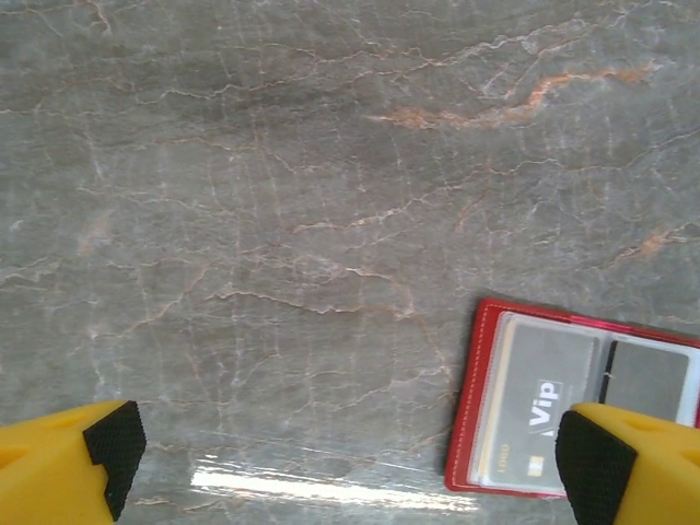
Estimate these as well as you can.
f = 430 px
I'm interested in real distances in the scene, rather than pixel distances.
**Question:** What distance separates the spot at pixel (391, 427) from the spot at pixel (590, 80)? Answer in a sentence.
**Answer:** My estimate is 22.4 centimeters.

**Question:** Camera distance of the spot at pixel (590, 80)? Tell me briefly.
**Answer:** Approximately 24.4 centimeters.

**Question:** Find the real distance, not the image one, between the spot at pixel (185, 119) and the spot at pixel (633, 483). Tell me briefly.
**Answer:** Approximately 21.0 centimeters.

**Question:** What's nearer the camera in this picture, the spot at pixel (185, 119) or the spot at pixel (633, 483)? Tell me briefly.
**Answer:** the spot at pixel (633, 483)

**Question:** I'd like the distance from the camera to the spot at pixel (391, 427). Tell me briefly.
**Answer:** Looks like 22.8 centimeters.

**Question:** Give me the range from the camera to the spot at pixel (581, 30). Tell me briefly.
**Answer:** Around 24.2 centimeters.

